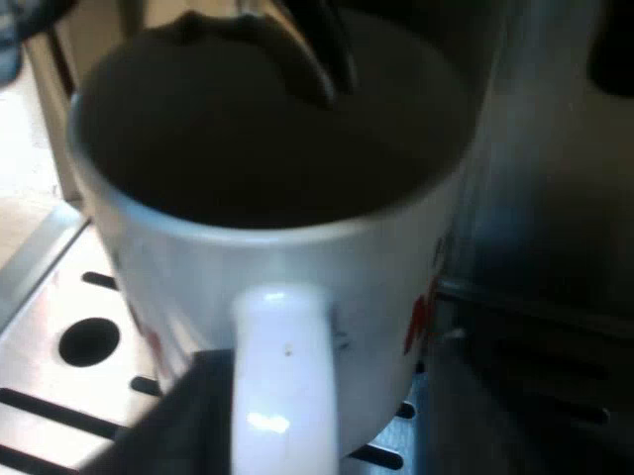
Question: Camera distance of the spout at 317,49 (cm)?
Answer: 11.2 cm

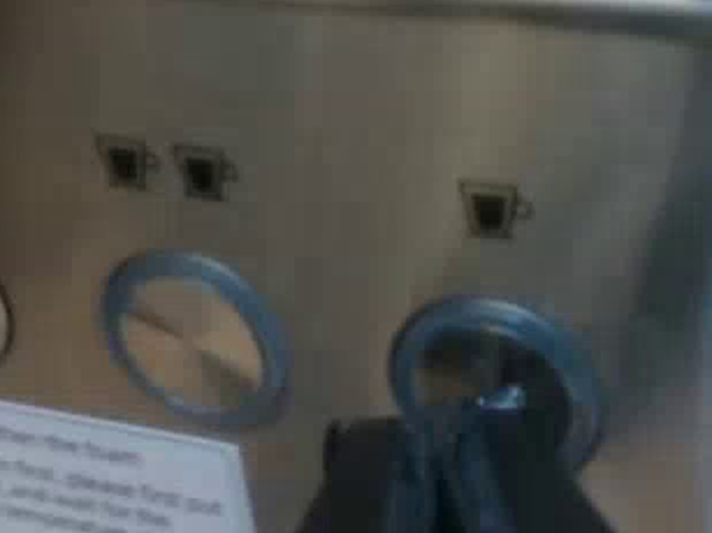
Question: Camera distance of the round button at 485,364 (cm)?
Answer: 12.5 cm

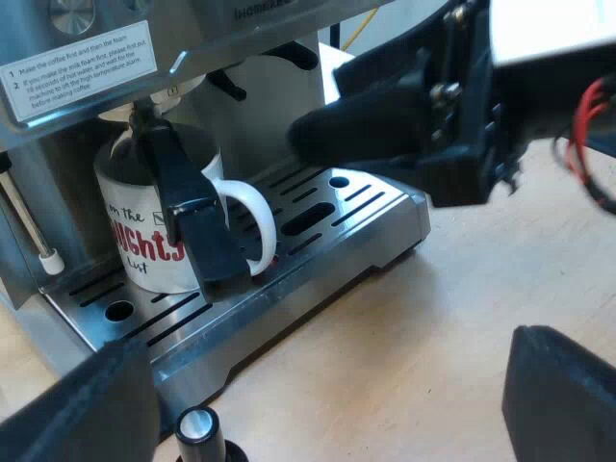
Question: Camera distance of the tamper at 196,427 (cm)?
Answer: 32.3 cm

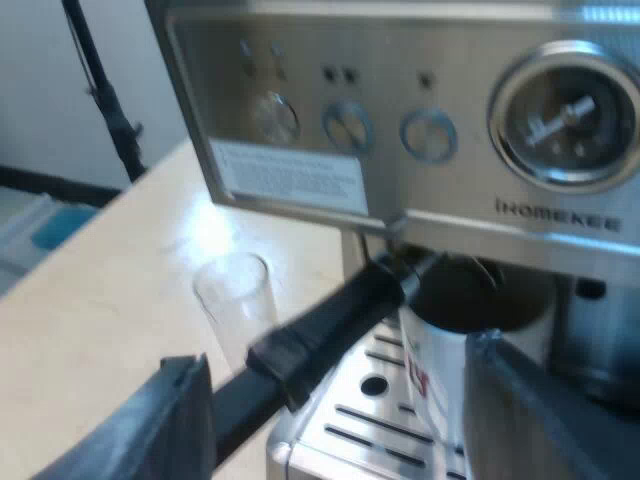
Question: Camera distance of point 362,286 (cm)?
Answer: 26.4 cm

